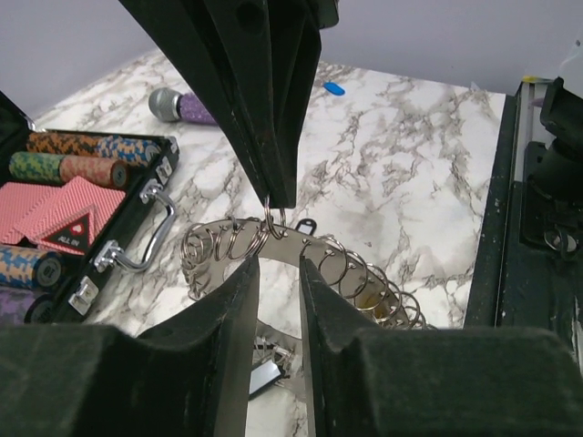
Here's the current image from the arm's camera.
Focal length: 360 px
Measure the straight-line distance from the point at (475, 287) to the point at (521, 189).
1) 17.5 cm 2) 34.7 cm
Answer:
1
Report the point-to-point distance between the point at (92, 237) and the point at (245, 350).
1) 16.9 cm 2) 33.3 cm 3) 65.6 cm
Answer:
2
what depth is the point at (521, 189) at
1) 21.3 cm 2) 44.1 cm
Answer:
2
